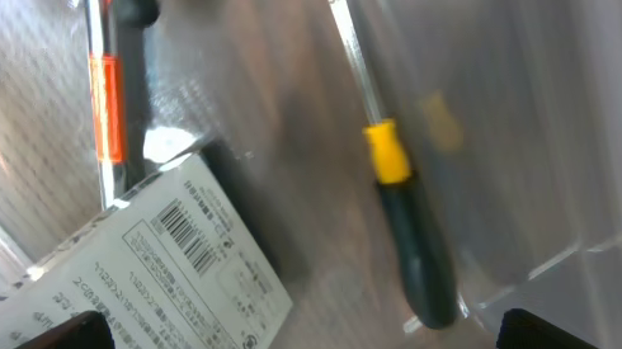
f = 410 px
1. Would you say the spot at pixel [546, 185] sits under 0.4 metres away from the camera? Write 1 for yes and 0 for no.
1
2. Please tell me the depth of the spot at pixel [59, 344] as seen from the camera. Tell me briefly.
0.073 metres from the camera.
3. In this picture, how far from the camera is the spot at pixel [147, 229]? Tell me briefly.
It's roughly 0.124 metres from the lens.
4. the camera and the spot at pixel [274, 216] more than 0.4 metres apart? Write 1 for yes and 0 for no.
0
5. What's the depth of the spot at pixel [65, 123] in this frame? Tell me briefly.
That's 0.149 metres.
